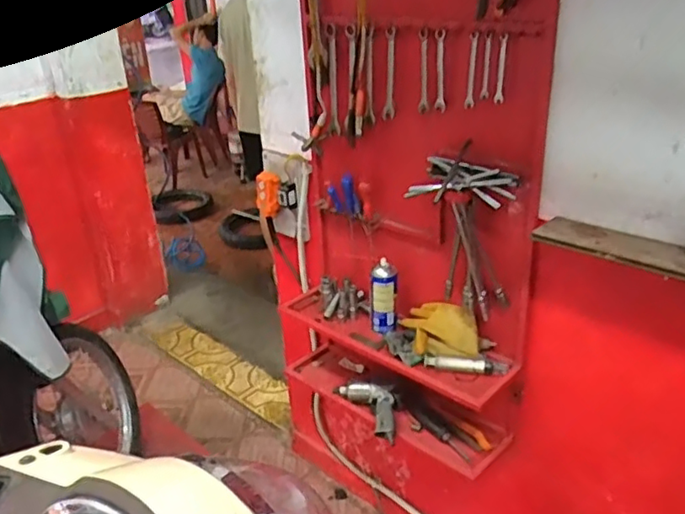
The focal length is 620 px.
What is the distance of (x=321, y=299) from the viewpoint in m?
1.597

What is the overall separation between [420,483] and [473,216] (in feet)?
2.827

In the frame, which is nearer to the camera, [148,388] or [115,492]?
[115,492]

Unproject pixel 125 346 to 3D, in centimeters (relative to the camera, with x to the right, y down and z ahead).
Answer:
(-92.5, 38.3, 265.3)

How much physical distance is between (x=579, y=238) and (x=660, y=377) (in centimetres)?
31.3

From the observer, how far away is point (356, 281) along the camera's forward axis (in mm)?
1540

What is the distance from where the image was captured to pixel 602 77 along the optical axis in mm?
979

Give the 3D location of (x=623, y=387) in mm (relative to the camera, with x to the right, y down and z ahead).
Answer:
(536, 248, 1184)

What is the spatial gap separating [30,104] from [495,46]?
6.203ft

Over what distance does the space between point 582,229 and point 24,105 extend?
2.062m

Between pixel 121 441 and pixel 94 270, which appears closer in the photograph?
pixel 121 441

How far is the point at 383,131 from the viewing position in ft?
4.260

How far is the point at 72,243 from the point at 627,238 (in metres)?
2.210

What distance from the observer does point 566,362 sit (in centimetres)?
124.7

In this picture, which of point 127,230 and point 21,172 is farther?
point 127,230

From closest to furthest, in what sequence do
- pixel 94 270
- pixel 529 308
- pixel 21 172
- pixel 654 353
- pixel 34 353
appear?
pixel 654 353 < pixel 529 308 < pixel 34 353 < pixel 21 172 < pixel 94 270

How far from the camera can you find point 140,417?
1974mm

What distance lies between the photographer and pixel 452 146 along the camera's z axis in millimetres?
1227

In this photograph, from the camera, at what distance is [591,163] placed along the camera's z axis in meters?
1.043

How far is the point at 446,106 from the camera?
3.902 ft

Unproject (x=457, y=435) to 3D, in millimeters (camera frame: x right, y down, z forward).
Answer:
(262, 404, 1409)

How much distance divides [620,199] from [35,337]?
1.228m

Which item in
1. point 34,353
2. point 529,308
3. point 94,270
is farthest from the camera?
point 94,270
